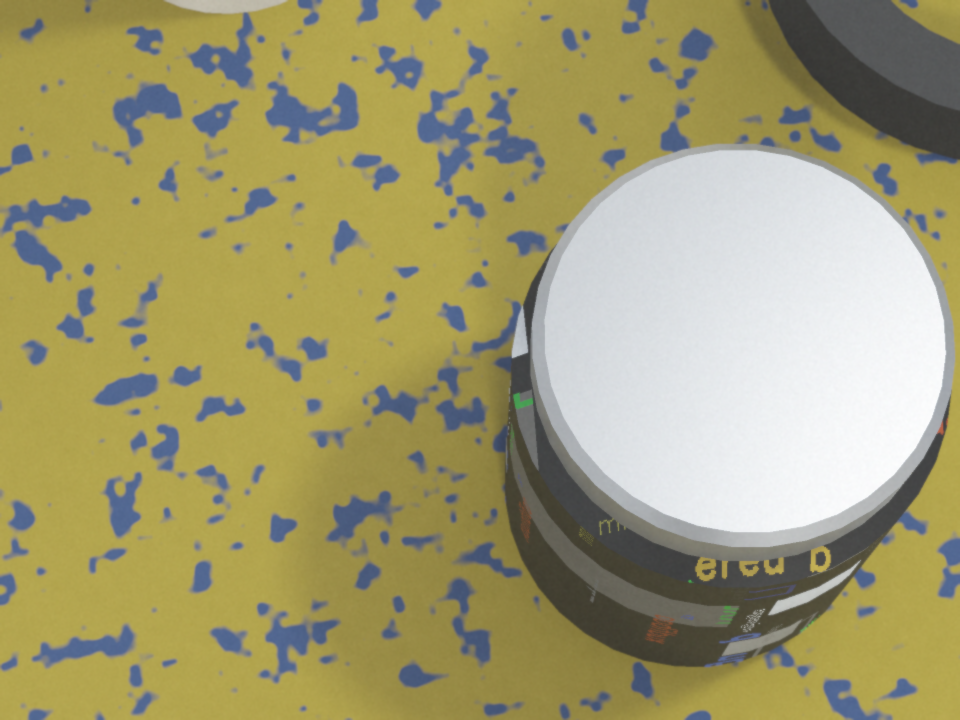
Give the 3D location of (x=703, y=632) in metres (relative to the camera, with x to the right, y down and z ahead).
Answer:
(0.041, 0.050, 0.427)

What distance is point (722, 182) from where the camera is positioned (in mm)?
386

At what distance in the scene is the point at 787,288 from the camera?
381 mm

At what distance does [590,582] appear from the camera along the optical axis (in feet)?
1.382

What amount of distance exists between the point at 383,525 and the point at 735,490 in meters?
0.124

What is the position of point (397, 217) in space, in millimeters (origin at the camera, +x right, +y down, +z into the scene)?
(-18, -31, 498)

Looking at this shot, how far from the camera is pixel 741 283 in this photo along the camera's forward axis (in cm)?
38.1

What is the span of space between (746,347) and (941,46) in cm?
13.5

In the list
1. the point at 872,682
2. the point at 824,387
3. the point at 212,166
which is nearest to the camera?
the point at 824,387

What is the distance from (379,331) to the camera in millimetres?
490

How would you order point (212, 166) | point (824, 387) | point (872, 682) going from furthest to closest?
1. point (212, 166)
2. point (872, 682)
3. point (824, 387)

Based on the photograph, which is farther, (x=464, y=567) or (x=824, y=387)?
(x=464, y=567)

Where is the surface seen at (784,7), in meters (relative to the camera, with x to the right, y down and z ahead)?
(0.066, -0.077, 0.502)

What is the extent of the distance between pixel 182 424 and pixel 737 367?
5.93 inches

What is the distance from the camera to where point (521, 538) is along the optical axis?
456mm

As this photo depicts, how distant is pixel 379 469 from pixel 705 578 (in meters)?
0.113

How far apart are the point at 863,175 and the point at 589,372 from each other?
0.483ft

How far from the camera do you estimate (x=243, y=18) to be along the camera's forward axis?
51.1 centimetres

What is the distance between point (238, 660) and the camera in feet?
1.541

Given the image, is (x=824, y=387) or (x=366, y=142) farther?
(x=366, y=142)

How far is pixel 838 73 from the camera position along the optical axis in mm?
496
